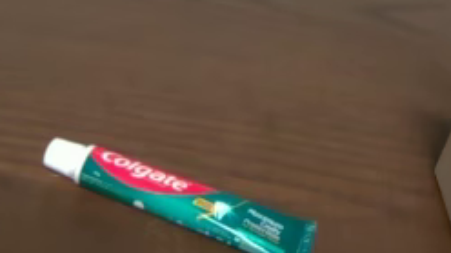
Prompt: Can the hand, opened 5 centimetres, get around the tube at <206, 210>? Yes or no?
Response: yes

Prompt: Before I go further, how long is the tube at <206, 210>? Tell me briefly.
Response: In the real world, the longest dimension of the tube at <206, 210> is about 14.6 centimetres.

